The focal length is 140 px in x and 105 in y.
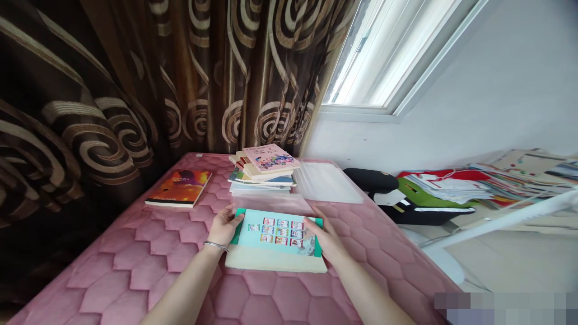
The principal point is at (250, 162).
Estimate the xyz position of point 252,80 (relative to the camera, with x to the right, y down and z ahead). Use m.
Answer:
(0.007, -0.427, 0.561)

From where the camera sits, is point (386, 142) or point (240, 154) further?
point (386, 142)

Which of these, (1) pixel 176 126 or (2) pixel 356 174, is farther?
(2) pixel 356 174

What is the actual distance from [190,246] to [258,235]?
16.8cm

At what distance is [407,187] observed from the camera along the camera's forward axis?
1.087 metres

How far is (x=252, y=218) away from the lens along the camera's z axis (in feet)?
1.173

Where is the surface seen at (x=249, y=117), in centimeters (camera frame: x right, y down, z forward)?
(-0.8, -29.0, 69.2)

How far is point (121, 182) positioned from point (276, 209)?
0.462 metres

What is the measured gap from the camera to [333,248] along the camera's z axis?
0.288m

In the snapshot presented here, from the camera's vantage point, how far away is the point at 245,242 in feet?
1.084

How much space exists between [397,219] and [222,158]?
1876mm

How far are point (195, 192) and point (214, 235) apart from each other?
0.225m

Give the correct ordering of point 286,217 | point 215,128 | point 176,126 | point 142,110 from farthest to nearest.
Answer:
point 215,128 → point 176,126 → point 142,110 → point 286,217

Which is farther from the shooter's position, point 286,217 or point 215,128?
point 215,128

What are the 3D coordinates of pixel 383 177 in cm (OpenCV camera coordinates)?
(82.2, 12.8, 88.2)

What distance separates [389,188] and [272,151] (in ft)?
2.823

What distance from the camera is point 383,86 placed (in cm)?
84.3

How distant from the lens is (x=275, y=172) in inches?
17.99

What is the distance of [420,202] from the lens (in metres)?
1.032

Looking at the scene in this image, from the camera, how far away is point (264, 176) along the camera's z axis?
17.61 inches

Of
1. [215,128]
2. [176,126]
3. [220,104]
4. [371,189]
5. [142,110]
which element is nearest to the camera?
[142,110]

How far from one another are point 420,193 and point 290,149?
44.37 inches

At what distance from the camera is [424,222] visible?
1.457 metres
